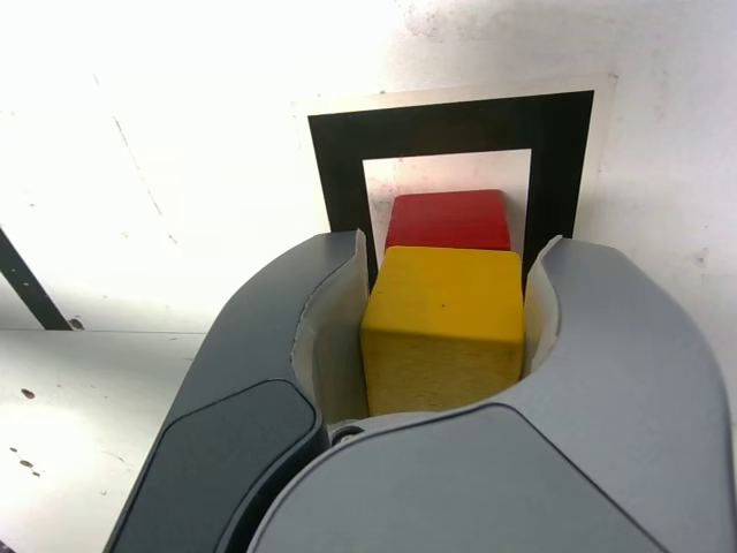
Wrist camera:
Q1. distance camera the red cube at (448, 220)
a) 15.8 cm
b) 34.0 cm
A1. a)

Q2. distance camera the point at (404, 190)
a) 8.0 cm
b) 17.6 cm
c) 5.4 cm
d) 11.9 cm
A2. b)

Q3. distance camera the point at (30, 501)
a) 65.3 cm
b) 43.3 cm
A3. b)

Q4. distance camera the matte yellow cube at (446, 326)
a) 16.2 cm
b) 11.0 cm
A4. b)

Q5. distance camera the point at (233, 233)
a) 20.2 cm
b) 13.6 cm
A5. a)

